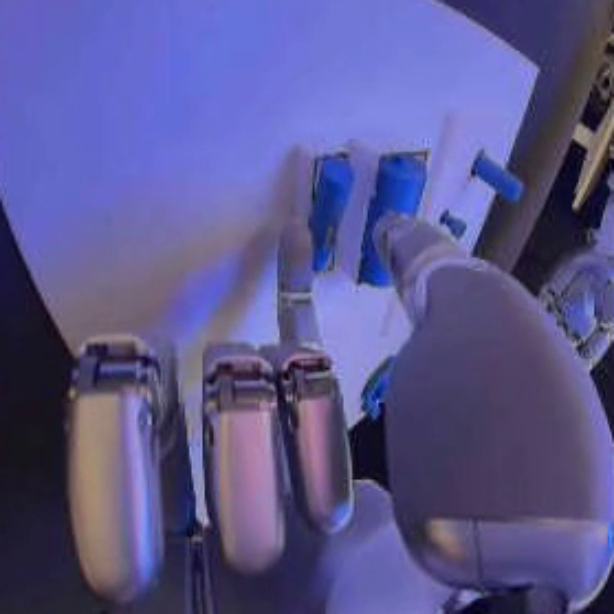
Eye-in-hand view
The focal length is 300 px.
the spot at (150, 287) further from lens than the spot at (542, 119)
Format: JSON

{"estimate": false}

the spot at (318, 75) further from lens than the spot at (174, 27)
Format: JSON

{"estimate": true}

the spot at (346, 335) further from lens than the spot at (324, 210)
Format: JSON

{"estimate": true}

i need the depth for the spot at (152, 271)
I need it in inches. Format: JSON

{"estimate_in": 4.6}

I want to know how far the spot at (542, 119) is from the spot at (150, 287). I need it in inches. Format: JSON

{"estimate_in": 17.6}

